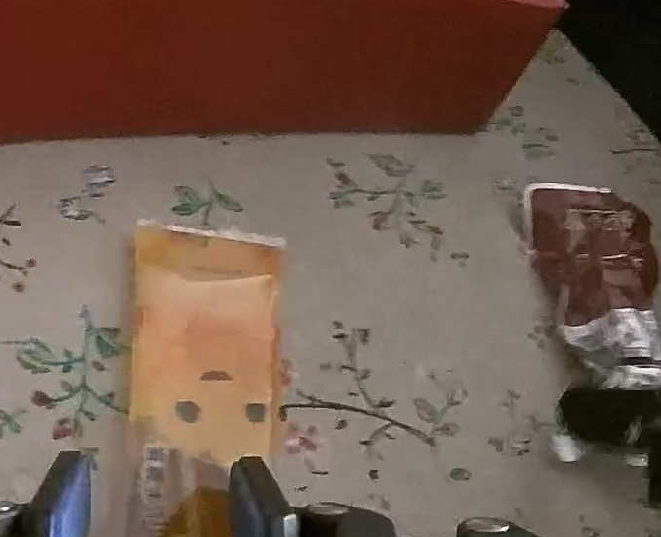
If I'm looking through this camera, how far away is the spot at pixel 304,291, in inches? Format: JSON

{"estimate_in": 8.6}

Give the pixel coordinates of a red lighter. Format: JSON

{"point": null}

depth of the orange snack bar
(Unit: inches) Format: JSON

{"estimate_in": 7.4}

